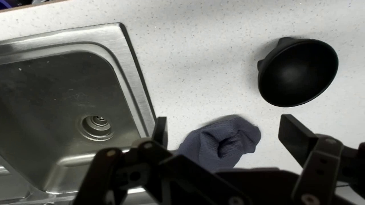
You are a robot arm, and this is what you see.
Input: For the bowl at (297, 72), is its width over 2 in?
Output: yes
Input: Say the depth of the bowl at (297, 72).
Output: 36.3 cm
